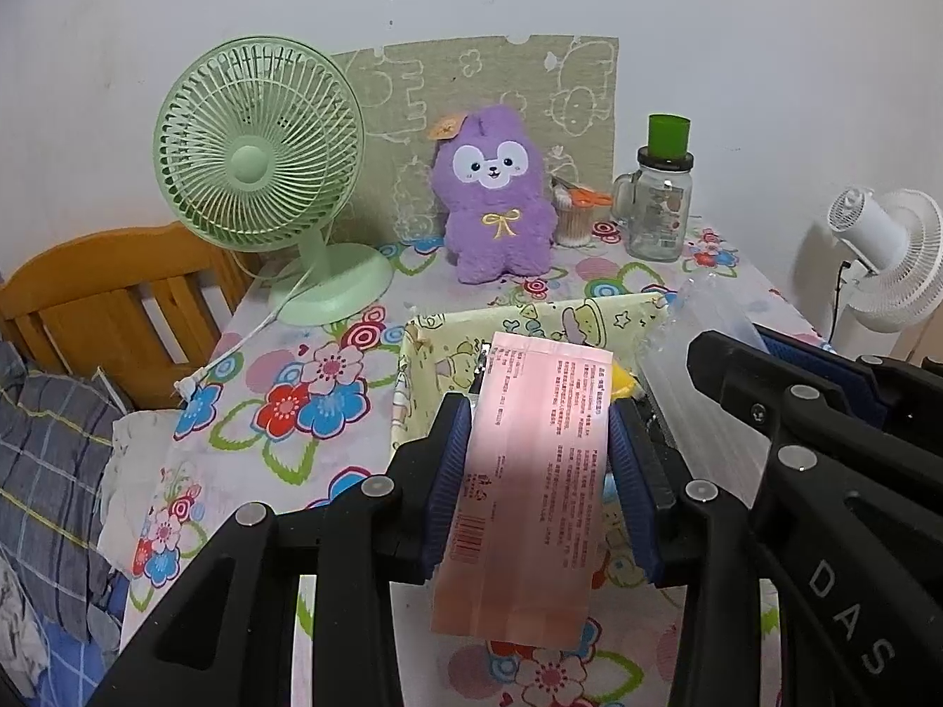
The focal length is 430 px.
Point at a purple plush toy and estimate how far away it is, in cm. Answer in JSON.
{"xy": [496, 197], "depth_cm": 49.4}
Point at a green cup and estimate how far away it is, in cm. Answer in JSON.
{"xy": [670, 137], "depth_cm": 47.6}
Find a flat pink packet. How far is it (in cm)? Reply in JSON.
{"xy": [538, 478], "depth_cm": 10.8}
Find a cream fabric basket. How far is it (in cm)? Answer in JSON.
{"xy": [418, 366], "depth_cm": 29.1}
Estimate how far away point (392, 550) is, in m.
0.065
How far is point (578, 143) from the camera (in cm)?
59.6
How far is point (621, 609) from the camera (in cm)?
21.5
